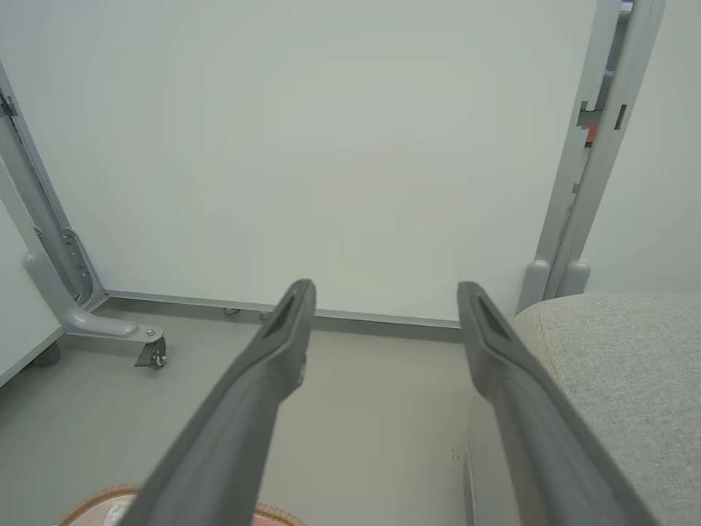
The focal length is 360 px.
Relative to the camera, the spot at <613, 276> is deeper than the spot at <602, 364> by 13.2 inches.
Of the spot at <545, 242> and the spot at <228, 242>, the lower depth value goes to the spot at <545, 242>.
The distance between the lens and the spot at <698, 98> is 18.1 inches.
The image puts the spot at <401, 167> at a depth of 23.2 inches.
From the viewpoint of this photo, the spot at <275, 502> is 20.7 inches away.
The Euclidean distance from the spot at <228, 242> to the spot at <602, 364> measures 25.6 inches.
